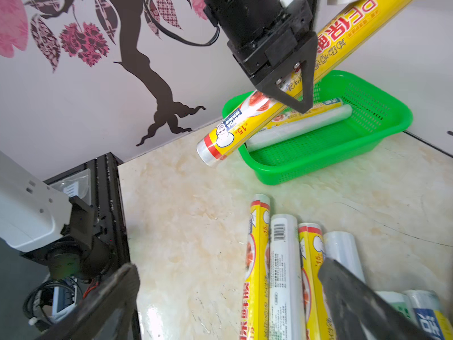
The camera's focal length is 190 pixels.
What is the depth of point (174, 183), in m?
0.480
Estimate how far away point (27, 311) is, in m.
0.319
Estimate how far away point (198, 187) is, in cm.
46.2
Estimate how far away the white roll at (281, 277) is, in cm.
27.3
